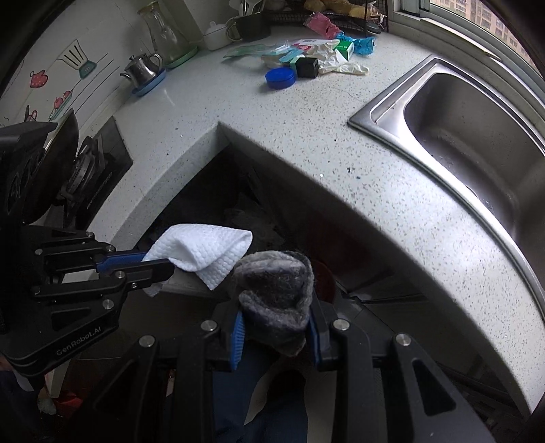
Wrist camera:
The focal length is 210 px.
i need the depth for the grey fuzzy wad located at 277,293
0.097m

i need the depth for the towel located at 200,250
0.143m

i need the depth for the white glove located at 340,62
0.236m

